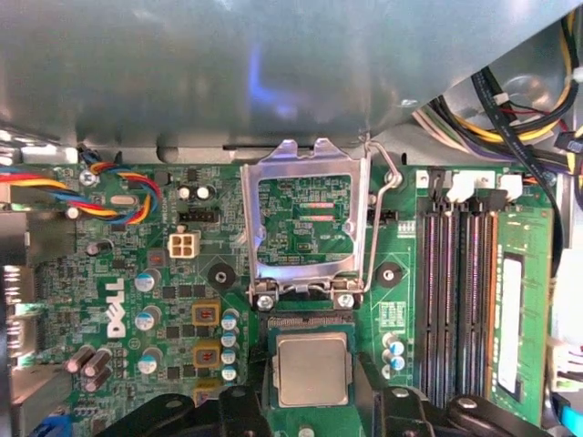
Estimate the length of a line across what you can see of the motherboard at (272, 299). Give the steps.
Actual size ~ 20.8 cm
Edge pixels: (27, 299), (548, 299)
Size in the image = 548 - 27 = 521 px
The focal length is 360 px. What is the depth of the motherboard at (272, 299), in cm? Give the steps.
Distance from the camera = focal length * actual size / size in the image = 360 * 20.8 / 521 = 14.4 cm
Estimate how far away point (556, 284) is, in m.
0.148
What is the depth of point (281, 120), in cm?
11.3
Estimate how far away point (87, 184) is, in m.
0.154
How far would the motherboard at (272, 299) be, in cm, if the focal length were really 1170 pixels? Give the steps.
Distance from the camera = focal length * actual size / size in the image = 1170 * 20.8 / 521 = 46.7 cm
